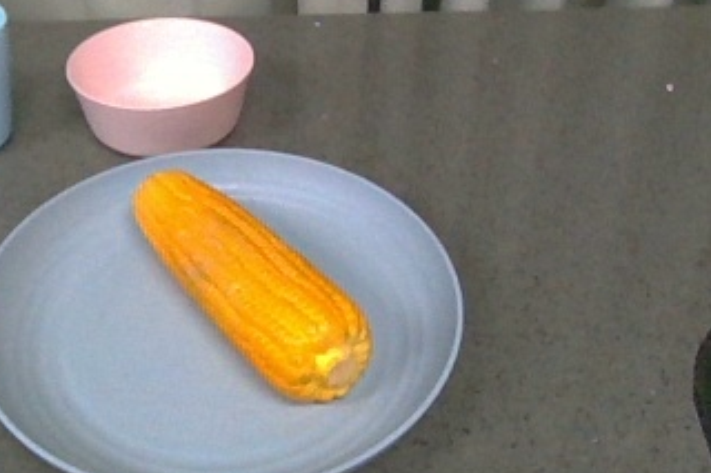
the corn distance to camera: 38.7 centimetres.
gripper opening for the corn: 4.8 centimetres.
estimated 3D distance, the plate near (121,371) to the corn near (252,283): 7.3 centimetres.
